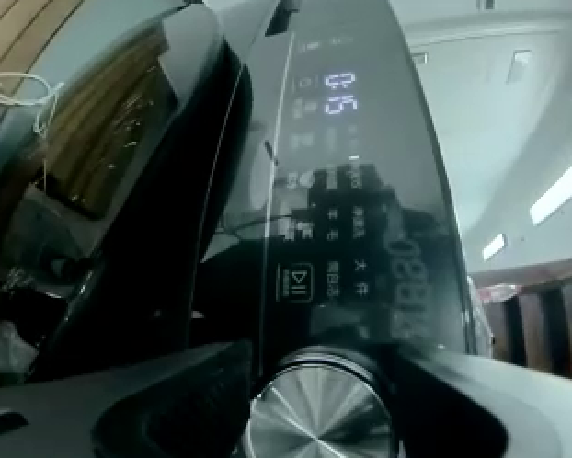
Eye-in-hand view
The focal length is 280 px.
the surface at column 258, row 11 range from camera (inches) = 11.1
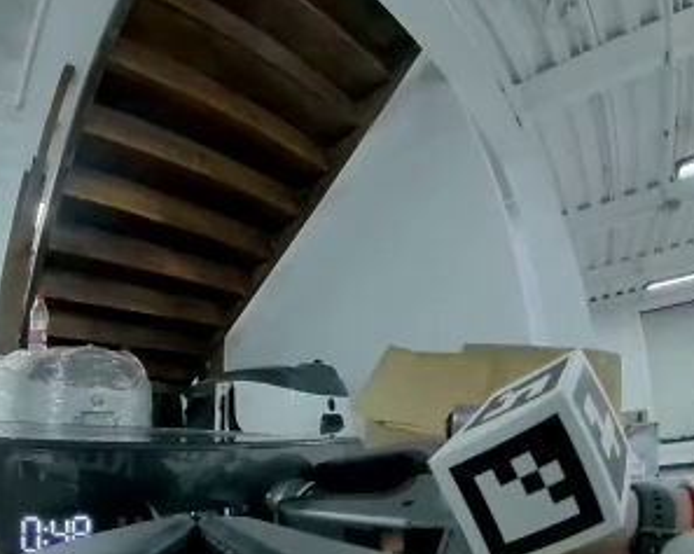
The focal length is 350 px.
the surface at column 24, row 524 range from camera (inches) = 3.7
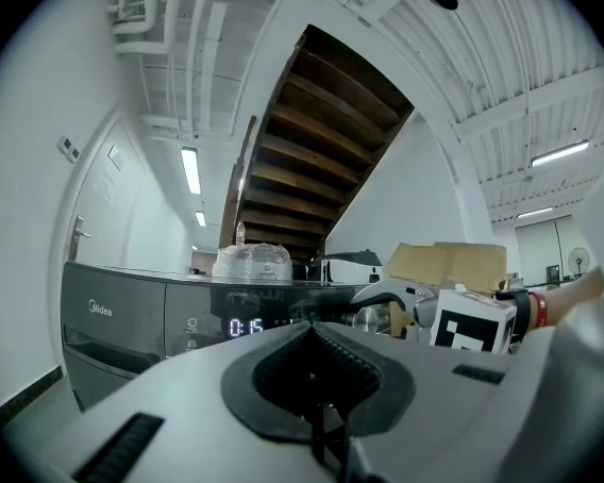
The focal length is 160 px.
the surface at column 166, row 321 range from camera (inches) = 5.6
